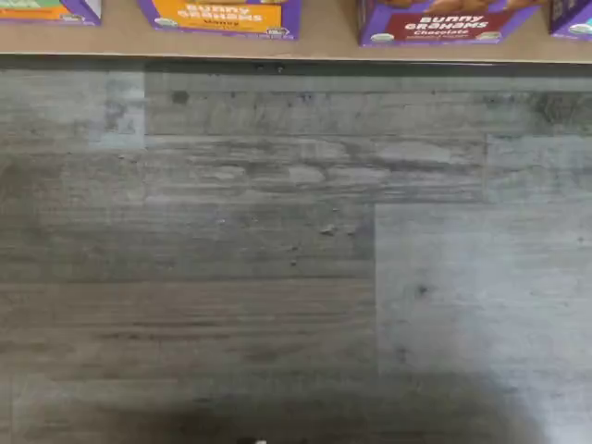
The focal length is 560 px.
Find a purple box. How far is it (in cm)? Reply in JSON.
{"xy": [255, 18], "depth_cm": 48.7}
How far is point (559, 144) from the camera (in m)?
0.623
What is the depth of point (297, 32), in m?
0.521
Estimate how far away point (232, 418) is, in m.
0.600
